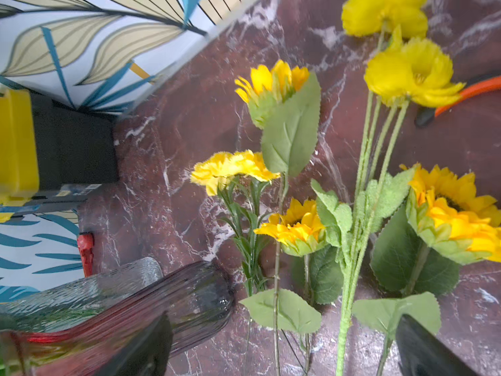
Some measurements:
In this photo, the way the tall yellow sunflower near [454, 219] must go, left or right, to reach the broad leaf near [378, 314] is left.
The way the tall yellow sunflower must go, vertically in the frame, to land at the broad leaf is down.
